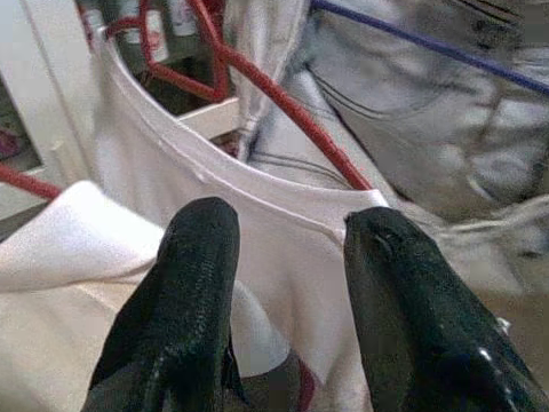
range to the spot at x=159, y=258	3.0 inches
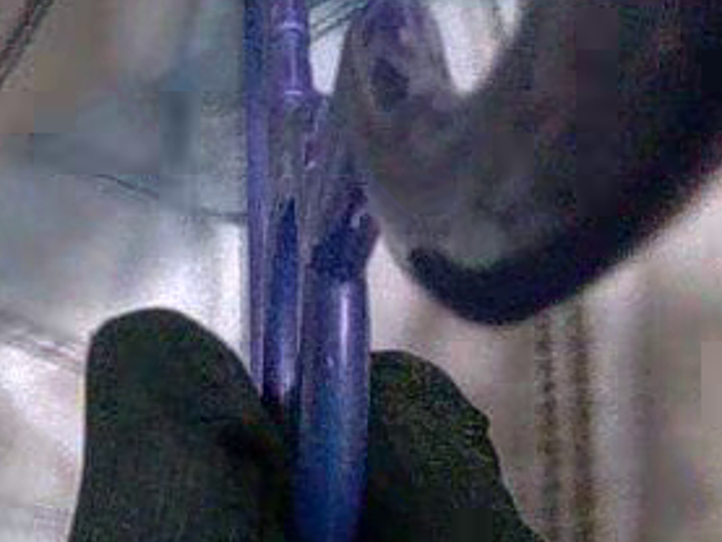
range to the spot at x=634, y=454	6.2 inches
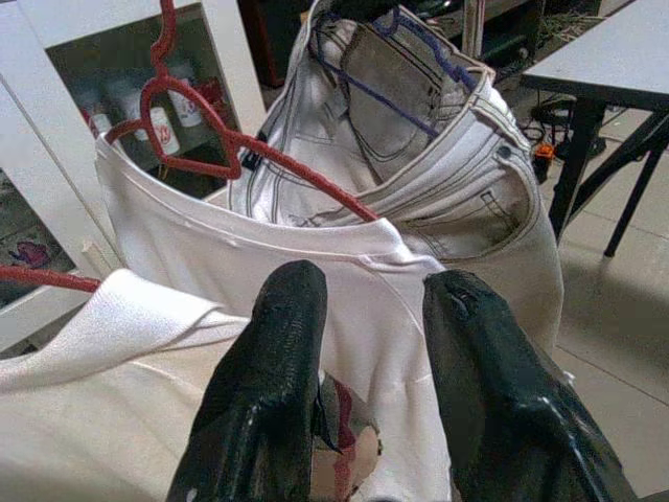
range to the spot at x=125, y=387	8.8 inches
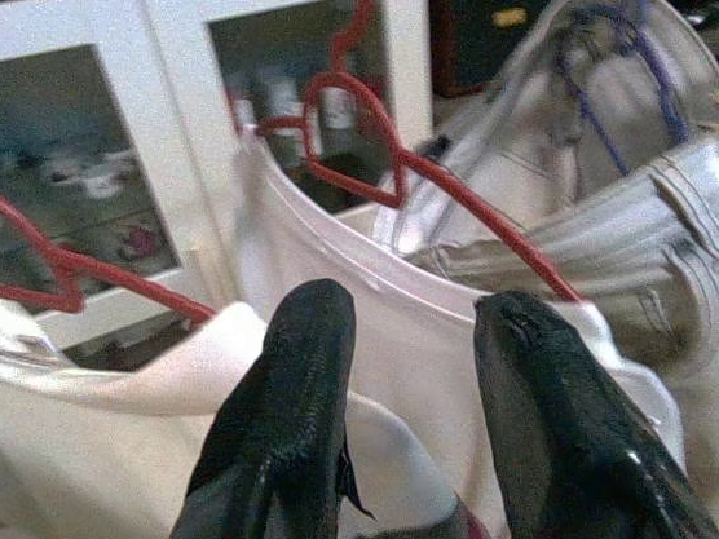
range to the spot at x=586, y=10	14.2 inches
